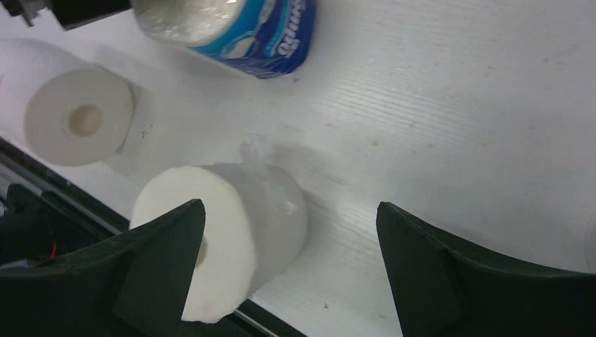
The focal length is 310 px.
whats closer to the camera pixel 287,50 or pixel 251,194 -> Pixel 251,194 is closer to the camera.
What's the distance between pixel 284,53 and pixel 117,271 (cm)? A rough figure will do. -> About 21 cm apart.
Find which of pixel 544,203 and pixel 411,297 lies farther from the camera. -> Pixel 544,203 is farther.
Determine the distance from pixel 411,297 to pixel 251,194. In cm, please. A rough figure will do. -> approx 13 cm
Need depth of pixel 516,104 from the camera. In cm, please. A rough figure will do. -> Roughly 22 cm.
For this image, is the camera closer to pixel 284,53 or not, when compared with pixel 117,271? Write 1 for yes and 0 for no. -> 0
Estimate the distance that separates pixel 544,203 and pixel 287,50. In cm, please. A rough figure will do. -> About 23 cm, straight-line.
